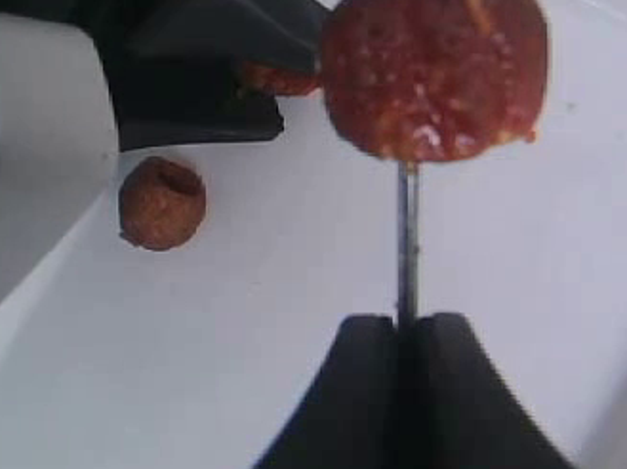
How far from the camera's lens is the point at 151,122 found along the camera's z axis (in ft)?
0.698

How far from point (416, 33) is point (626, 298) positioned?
13.7cm

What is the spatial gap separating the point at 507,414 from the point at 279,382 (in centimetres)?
16.4

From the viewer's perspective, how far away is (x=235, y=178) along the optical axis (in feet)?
0.883

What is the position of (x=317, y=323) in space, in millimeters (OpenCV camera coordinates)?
(1, 23, 250)

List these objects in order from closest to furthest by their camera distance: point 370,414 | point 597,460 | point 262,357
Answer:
point 370,414, point 597,460, point 262,357

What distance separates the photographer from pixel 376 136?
98 mm

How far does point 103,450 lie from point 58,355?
0.107ft

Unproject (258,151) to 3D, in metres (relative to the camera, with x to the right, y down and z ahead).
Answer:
(-0.016, -0.023, 0.267)

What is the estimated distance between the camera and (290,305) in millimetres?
254

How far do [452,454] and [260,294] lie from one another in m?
0.176

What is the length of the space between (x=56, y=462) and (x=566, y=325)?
6.00 inches

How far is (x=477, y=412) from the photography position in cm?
9.2

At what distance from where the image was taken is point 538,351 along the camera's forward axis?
221 millimetres

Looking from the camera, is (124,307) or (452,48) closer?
(452,48)

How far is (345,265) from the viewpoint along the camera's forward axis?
24.8 cm

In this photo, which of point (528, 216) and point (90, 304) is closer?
point (528, 216)

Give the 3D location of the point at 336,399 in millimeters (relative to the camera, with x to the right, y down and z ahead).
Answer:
(2, 16, 96)

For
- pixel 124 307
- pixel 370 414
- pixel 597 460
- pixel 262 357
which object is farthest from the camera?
pixel 124 307

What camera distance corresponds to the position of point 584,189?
22.0cm

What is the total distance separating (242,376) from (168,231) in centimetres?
4.3

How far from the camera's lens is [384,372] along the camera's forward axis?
3.97 inches

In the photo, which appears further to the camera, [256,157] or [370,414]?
[256,157]
